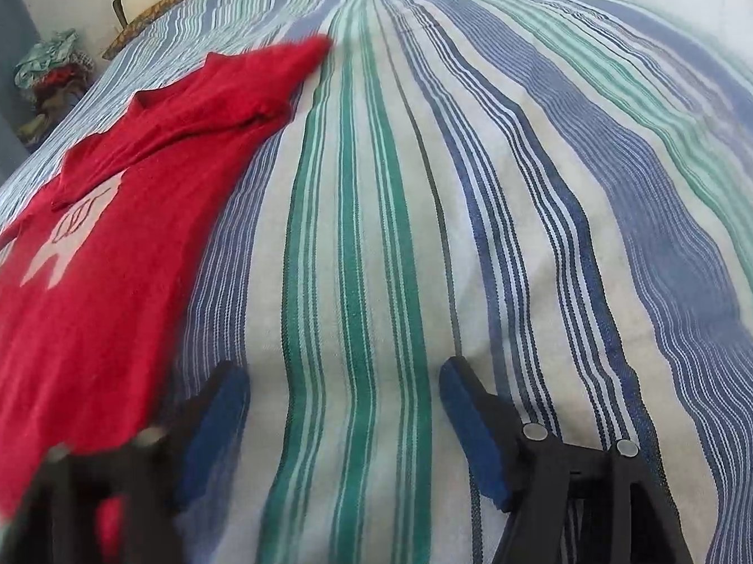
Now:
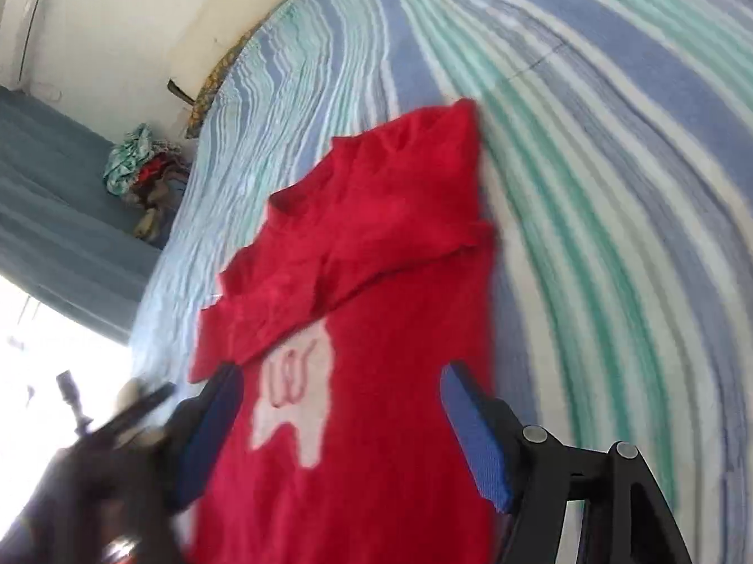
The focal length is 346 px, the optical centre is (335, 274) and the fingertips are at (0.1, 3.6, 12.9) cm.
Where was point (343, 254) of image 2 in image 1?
[164, 122]
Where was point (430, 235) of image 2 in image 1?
[238, 107]
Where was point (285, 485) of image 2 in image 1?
[29, 312]
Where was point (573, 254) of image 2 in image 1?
[346, 125]
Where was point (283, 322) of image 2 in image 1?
[94, 179]
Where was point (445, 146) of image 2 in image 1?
[286, 61]
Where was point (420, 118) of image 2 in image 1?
[283, 47]
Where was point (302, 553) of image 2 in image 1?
[15, 376]
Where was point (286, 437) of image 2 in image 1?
[48, 266]
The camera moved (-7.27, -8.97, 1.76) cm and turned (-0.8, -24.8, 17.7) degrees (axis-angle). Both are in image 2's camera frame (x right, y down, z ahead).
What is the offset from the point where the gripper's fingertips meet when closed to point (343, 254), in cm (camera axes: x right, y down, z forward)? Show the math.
Same point in image 1: (164, 122)
Lens distortion: too large to triangulate
Depth ≈ 29.5 cm
Right of the camera = (x − centre x) × depth / focal length = (343 − 335) × 29.5 / 346 = 0.7 cm
Down from the camera = (y − centre y) × depth / focal length = (254 − 274) × 29.5 / 346 = -1.7 cm
Offset = (right, down, depth) − fingertips = (0.7, -1.7, 29.5) − (0.1, 3.6, 12.9) = (0.6, -5.3, 16.6) cm
Would closing now pinch that exact spot? no
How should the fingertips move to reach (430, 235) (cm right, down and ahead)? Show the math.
Same point in image 1: (238, 107)
Lens distortion: too large to triangulate
Depth ≈ 23.0 cm
Right of the camera ≈ 6.5 cm
Down from the camera ≈ -2.6 cm
Offset = (right, down, depth) − fingertips = (6.5, -2.6, 23.0) − (0.1, 3.6, 12.9) = (6.4, -6.2, 10.1) cm
Would closing now pinch that exact spot? no
